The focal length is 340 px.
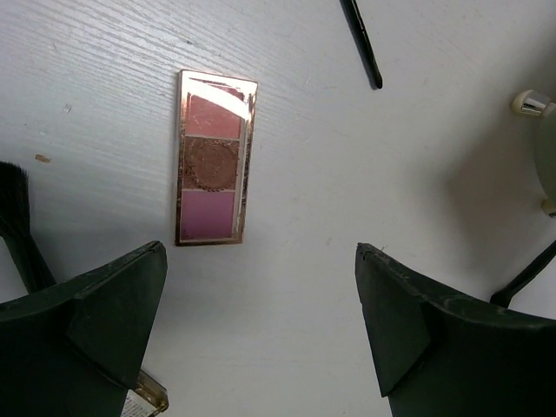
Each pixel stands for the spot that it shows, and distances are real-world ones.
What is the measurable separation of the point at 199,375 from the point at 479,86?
34.5 cm

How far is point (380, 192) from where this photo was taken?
0.288 meters

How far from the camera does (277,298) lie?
269 millimetres

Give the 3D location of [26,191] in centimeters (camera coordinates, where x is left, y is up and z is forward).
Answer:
(12.6, 1.0, 17.4)

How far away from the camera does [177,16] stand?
188 millimetres

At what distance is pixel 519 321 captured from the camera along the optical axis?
0.064 m

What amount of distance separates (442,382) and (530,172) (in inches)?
15.93

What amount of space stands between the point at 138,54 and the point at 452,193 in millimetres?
294

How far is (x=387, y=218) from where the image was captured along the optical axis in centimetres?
29.8

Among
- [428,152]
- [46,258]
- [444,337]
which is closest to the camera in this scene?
[444,337]

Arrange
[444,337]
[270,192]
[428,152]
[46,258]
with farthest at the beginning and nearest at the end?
[428,152] > [270,192] > [46,258] > [444,337]

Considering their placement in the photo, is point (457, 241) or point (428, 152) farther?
point (457, 241)

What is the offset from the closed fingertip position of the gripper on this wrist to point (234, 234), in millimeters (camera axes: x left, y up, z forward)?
(20, 1, 88)

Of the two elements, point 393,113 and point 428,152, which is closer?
point 393,113

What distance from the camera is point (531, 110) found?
0.321 meters

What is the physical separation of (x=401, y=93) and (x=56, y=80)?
237 millimetres

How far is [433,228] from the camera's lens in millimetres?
330

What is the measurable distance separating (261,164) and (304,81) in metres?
0.064

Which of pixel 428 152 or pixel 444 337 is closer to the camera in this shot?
pixel 444 337

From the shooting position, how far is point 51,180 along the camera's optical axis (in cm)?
18.2

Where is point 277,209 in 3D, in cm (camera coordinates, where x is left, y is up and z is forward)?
(-0.4, 0.1, 24.8)

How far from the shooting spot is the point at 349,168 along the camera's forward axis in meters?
0.267

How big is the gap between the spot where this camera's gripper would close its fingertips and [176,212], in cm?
8.7

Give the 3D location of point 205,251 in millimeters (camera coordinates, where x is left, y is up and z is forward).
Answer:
(45, -27, 232)

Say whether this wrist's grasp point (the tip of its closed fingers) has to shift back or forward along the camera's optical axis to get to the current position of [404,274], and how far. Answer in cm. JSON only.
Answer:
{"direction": "back", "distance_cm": 4.5}

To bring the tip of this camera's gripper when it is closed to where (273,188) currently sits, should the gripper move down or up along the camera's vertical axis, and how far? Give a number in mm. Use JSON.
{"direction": "up", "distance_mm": 33}

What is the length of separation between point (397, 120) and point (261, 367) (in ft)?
0.755
